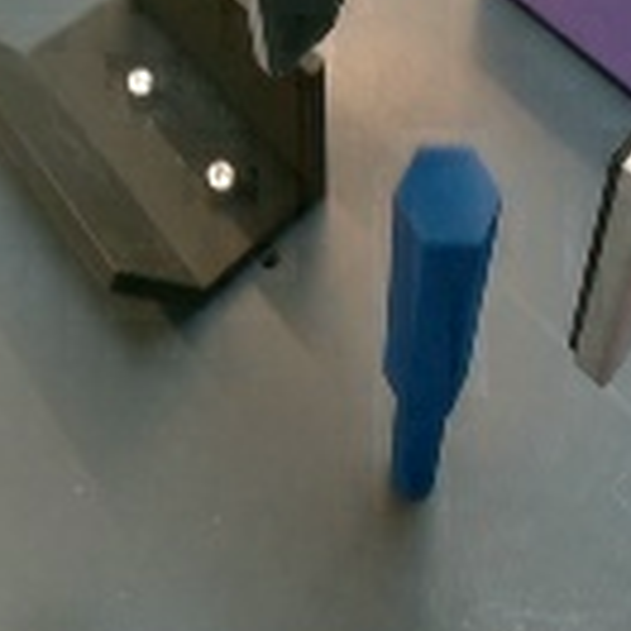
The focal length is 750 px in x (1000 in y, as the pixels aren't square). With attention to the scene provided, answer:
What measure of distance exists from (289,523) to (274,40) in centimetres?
11.2

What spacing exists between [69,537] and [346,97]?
164 mm

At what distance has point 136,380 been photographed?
0.255m

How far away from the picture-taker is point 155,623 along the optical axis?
221 mm

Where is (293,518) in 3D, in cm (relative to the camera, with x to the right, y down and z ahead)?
(-0.6, 4.7, 23.2)

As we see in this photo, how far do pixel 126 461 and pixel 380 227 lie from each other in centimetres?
10.8

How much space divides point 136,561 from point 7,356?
0.245 feet

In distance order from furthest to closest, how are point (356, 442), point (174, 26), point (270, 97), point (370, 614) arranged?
point (174, 26) > point (270, 97) > point (356, 442) > point (370, 614)

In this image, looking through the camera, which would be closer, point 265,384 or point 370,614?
point 370,614

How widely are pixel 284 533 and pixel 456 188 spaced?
0.110 meters

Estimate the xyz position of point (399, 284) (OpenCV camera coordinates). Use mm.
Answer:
(19, -5, 167)

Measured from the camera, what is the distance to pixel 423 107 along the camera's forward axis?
30.4 cm

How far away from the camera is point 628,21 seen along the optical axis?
28.5cm

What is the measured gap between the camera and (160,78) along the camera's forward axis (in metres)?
0.307

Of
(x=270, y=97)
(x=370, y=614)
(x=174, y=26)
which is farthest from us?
(x=174, y=26)

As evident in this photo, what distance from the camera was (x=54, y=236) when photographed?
11.14 inches

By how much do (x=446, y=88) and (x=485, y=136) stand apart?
0.025m

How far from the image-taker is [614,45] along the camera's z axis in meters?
0.297

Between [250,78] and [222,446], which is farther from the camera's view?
[250,78]

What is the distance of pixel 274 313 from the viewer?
0.264m

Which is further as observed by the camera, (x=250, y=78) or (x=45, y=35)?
(x=45, y=35)

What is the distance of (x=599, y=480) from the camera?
23.1 centimetres

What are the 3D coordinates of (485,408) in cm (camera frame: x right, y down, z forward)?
(5.7, 2.3, 24.4)
